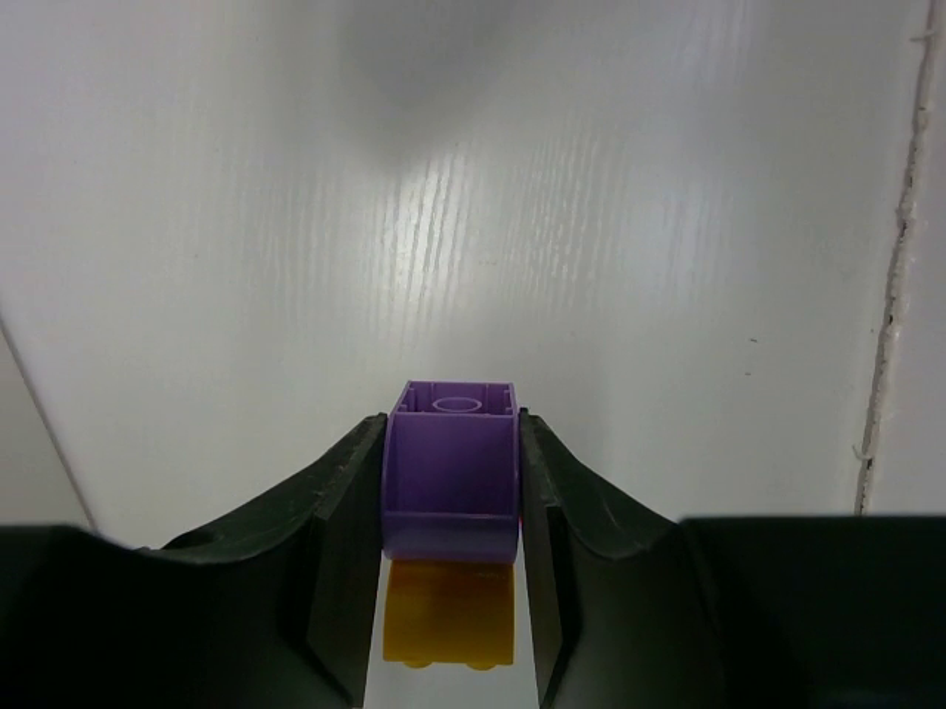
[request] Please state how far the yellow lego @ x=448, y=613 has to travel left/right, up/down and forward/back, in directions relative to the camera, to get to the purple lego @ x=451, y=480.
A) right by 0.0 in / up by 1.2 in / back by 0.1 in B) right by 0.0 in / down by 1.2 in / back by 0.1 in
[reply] A)
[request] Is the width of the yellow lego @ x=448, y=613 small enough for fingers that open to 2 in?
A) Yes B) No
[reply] A)
